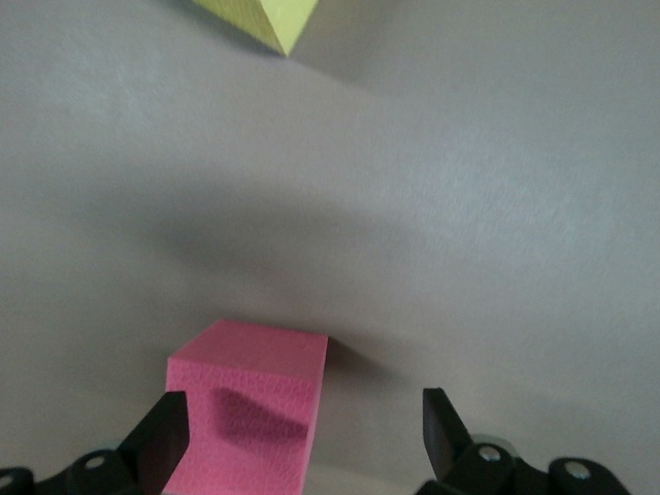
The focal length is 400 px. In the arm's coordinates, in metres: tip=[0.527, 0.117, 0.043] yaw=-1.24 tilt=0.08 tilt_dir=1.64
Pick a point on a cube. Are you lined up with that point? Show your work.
Cube: at (249, 414)
Spot straight below the gripper: (306, 394)
Offset right in the image ≈ -0.022 m
Offset up in the image ≈ -0.005 m
Image right, in the arm's axes = (cos(yaw), sin(yaw)) = (cos(-1.24), sin(-1.24)) = (0.325, -0.946)
Image up, in the arm's axes = (-sin(yaw), cos(yaw)) = (0.946, 0.325)
Move = offset right × image right + offset up × image up = -0.022 × (0.325, -0.946) + (-0.005) × (0.946, 0.325) = (-0.012, 0.019) m
Target = tip + move = (0.527, 0.117) + (-0.012, 0.019) = (0.515, 0.136) m
Distance to move = √((-0.012)² + 0.019²) = 0.022 m
Lined up (within 0.02 m)? 0.022 ≥ 0.02, so no
